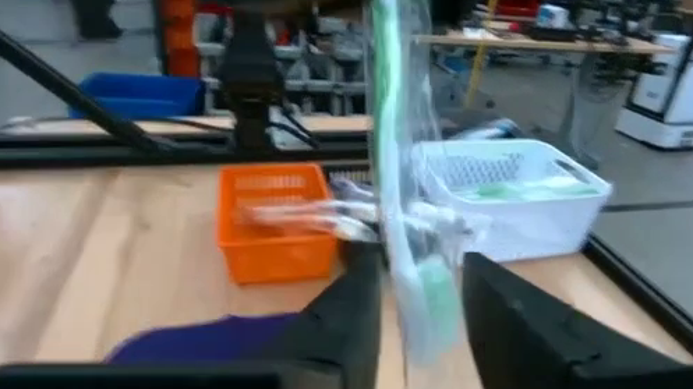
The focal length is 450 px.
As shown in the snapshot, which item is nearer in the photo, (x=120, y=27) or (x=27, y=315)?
(x=27, y=315)

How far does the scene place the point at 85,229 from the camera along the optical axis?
0.493 metres

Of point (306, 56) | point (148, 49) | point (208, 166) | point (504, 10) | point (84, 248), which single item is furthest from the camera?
point (504, 10)

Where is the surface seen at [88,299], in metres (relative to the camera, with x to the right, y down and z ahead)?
(-0.223, 0.091, 0.404)

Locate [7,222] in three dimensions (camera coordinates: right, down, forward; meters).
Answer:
(-0.357, 0.029, 0.495)

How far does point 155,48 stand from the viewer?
2.483 meters

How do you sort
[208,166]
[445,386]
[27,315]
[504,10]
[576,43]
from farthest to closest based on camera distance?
[504,10]
[576,43]
[208,166]
[27,315]
[445,386]

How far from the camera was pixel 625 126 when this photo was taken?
133.21 inches

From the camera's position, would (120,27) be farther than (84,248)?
Yes

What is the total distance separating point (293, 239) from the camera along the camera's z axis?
40.7 cm

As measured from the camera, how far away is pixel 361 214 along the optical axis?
417 millimetres

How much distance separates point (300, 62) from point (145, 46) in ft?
3.128

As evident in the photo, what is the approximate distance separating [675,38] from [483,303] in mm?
3739

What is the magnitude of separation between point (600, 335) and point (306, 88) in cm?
224.3

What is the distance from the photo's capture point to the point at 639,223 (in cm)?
224.9

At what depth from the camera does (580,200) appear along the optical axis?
453 mm

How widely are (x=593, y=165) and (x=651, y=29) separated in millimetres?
1141

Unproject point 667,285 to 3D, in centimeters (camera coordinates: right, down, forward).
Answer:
(136.1, 38.5, 181.2)

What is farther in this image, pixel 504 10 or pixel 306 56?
pixel 504 10

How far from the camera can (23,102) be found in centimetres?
294.8

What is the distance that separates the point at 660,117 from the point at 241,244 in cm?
365.5

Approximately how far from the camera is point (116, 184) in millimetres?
579

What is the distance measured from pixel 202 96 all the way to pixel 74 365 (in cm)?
245.6
